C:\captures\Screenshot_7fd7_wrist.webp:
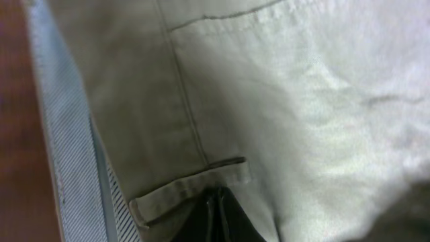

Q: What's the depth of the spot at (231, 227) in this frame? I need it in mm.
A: 61 millimetres.
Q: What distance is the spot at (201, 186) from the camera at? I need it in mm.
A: 102 millimetres.
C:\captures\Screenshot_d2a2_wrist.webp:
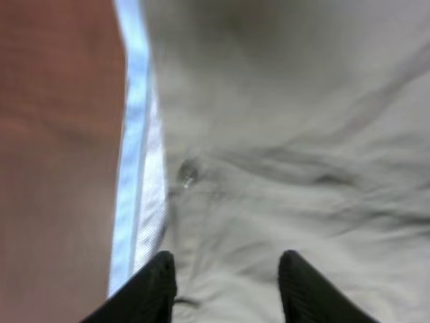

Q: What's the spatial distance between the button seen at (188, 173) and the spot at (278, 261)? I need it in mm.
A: 109 millimetres.
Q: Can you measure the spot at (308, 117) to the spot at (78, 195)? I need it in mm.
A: 188 millimetres.
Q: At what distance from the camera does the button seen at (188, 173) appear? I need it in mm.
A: 231 millimetres.
